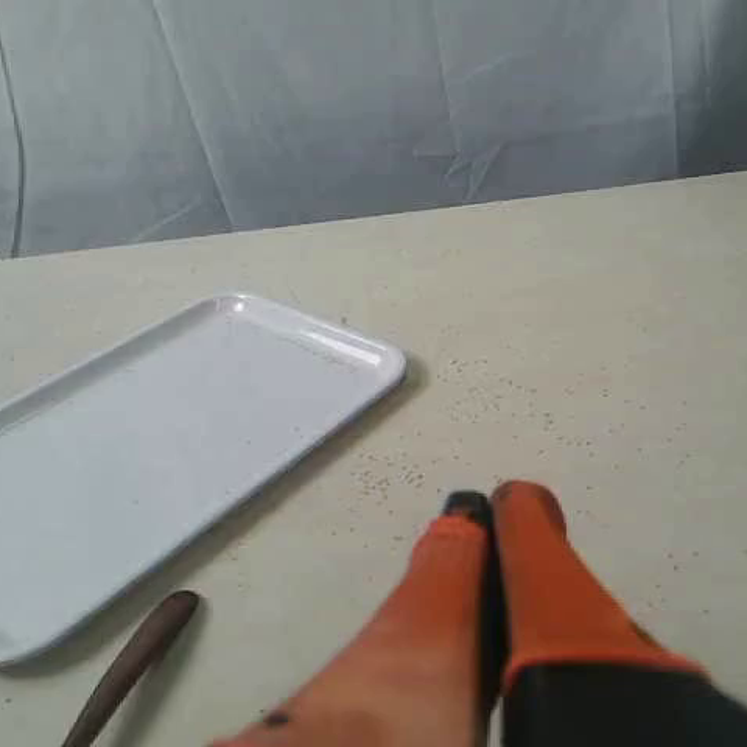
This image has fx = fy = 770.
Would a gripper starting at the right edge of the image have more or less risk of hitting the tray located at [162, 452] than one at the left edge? less
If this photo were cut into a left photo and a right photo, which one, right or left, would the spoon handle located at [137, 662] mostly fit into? left
